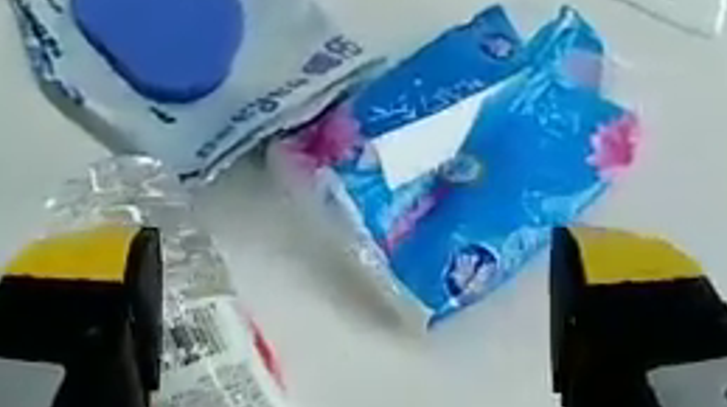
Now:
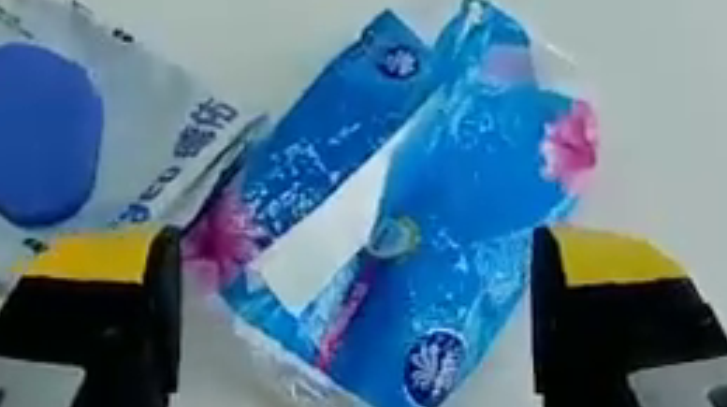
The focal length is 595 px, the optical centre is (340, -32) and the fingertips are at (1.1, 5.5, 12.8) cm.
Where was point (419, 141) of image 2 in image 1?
[504, 101]
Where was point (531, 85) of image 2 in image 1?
[595, 90]
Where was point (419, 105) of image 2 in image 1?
[511, 74]
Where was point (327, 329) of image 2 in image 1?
[395, 224]
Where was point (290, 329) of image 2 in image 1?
[373, 210]
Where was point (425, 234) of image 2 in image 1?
[489, 173]
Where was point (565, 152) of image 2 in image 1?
[609, 148]
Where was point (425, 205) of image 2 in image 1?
[495, 152]
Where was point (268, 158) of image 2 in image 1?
[380, 89]
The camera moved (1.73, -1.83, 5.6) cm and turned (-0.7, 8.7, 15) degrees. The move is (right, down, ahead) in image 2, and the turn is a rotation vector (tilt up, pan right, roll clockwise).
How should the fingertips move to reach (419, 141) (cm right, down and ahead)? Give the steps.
In image 1: (504, 101)
Lens distortion: small
With the camera's turn undone = (504, 101) rotated by (0.7, -8.7, -15) degrees = (437, 55)
Shift in y = 55 - 141 = -86 px
Pixels from centre = 55 - (-32) = 87 px
Depth = (focal length × move down - pixels from centre × move ahead) / shift = (595 × (-1.83) - 87 × 5.6) / (-86) = (-1088.85 - 487.2) / (-86) = -1576.05 / (-86) = 18.3 cm
Right of the camera ≈ 2.5 cm
Down from the camera ≈ 5.6 cm
From the fingertips = (right, down, depth) - fingertips = (2.5, 5.6, 18.3) - (1.1, 5.5, 12.8) = (1.4, 0.1, 5.5) cm
Between the fingers? no
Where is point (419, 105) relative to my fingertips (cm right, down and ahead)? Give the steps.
In image 1: (511, 74)
Lens distortion: small
With the camera's turn undone = (511, 74) rotated by (0.7, -8.7, -15) degrees = (437, 29)
Shift in y = 29 - 105 = -76 px
Pixels from centre = 29 - (-32) = 61 px
Depth = (focal length × move down - pixels from centre × move ahead) / shift = (595 × (-1.83) - 61 × 5.6) / (-76) = (-1088.85 - 341.6) / (-76) = -1430.45 / (-76) = 18.8 cm
Right of the camera = (x - centre x) × depth / focal length = (419 - 340) × 18.8 / 595 = 2.5 cm
Down from the camera = (y - centre y) × depth / focal length = (105 - (-32)) × 18.8 / 595 = 4.3 cm
From the fingertips = (right, down, depth) - fingertips = (2.5, 4.3, 18.8) - (1.1, 5.5, 12.8) = (1.4, -1.2, 6.0) cm
Between the fingers? no
